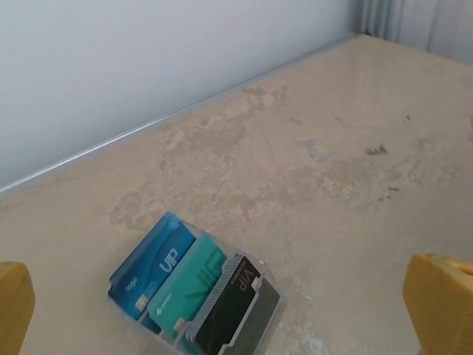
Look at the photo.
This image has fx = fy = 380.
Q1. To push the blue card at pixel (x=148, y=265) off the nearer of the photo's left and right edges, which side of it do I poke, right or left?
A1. right

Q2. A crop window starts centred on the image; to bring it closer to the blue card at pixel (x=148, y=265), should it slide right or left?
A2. left

